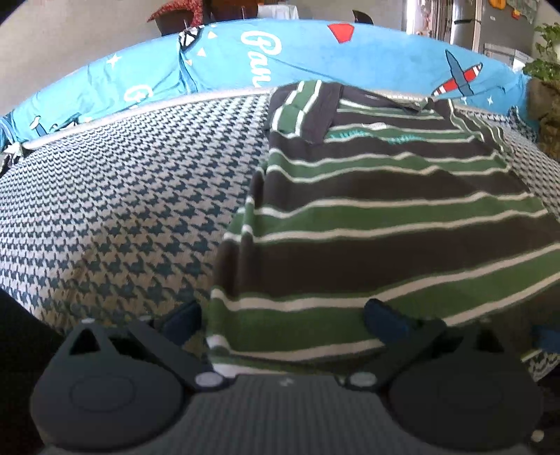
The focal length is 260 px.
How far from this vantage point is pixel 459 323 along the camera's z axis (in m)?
0.135

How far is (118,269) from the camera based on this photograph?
180mm

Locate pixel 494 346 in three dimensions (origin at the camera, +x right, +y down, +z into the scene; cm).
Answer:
(7.3, 3.7, 6.4)

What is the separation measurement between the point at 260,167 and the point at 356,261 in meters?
0.132

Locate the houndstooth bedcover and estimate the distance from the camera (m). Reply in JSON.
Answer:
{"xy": [115, 196], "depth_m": 0.259}

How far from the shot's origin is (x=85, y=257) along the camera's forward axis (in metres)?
0.188

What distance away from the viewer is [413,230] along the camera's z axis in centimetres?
19.1

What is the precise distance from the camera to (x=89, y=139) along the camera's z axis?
40.5cm

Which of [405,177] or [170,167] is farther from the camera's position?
[170,167]

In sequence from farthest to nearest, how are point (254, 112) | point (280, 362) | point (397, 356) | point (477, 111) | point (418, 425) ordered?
1. point (477, 111)
2. point (254, 112)
3. point (280, 362)
4. point (397, 356)
5. point (418, 425)

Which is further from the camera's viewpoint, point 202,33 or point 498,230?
point 202,33

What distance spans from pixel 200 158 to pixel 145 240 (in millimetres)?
143

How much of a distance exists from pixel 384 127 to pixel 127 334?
377mm

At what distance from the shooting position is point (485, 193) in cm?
22.0

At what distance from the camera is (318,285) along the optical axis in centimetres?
15.9

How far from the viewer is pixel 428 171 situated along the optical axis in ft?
0.835

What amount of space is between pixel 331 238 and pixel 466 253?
0.372 ft

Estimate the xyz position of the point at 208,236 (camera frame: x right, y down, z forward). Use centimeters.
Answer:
(-6.2, -0.4, 20.3)
